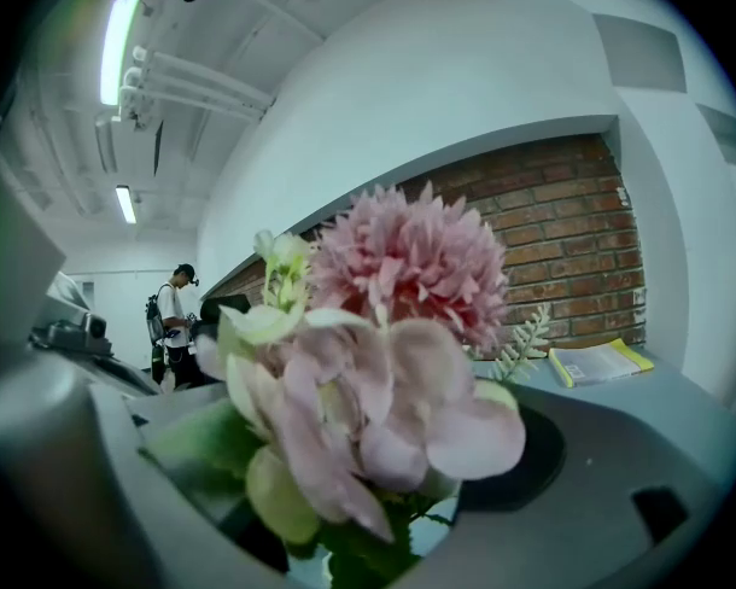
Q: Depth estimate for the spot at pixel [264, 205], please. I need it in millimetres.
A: 1036mm
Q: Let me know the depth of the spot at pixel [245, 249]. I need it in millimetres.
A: 1260mm
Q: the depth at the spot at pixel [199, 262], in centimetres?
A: 299.2cm
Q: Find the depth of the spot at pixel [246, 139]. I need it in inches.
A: 53.3in
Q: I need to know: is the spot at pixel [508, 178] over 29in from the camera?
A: No
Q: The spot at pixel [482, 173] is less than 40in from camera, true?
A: Yes
